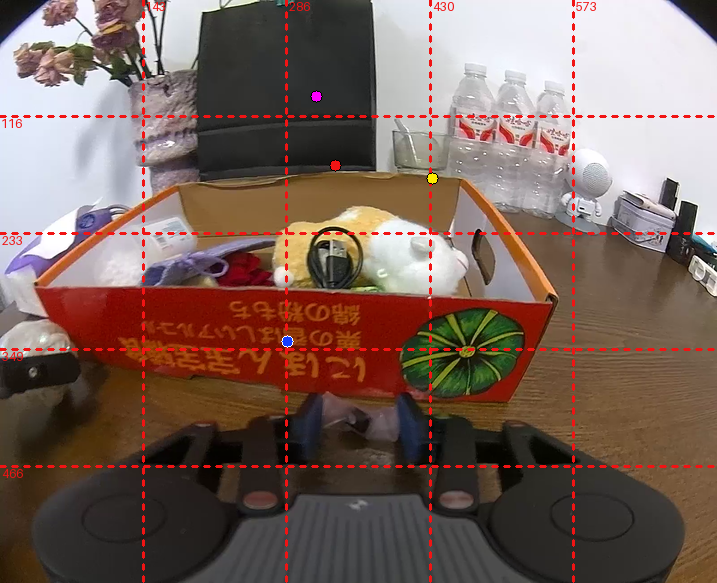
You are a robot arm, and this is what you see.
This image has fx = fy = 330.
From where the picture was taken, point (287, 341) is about 15 centimetres away.
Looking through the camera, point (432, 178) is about 31 centimetres away.
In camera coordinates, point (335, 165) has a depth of 40 centimetres.
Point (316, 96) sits 34 centimetres from the camera.
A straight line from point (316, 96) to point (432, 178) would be 19 centimetres long.
